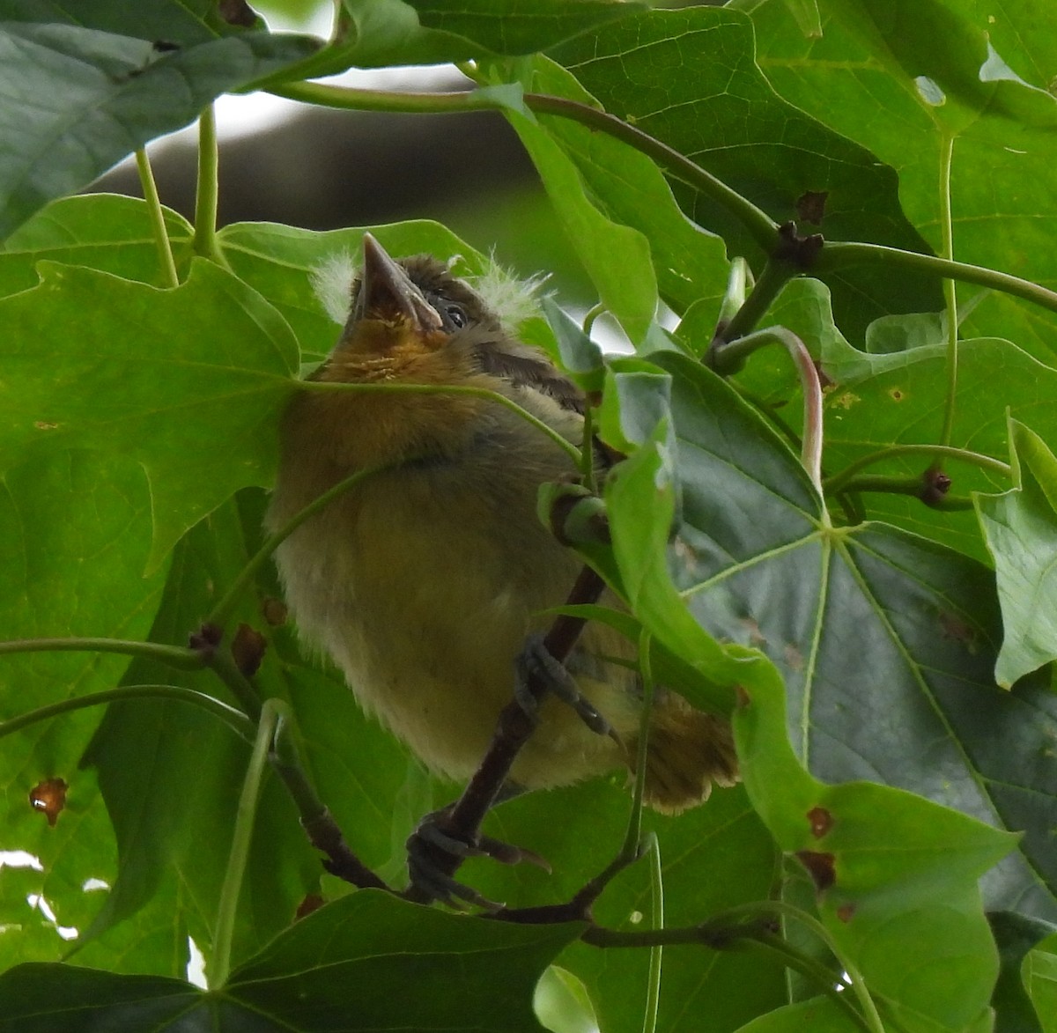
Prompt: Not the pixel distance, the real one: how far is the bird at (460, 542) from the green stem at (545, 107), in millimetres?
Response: 99 millimetres

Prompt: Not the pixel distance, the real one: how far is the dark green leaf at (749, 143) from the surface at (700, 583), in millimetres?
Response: 136 millimetres

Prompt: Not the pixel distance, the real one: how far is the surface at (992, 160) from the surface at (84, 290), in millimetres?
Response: 175 millimetres

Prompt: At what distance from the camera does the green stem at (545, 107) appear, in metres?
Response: 0.405 metres

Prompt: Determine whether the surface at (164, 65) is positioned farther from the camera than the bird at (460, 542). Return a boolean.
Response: false

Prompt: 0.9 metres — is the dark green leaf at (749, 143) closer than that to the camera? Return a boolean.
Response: true

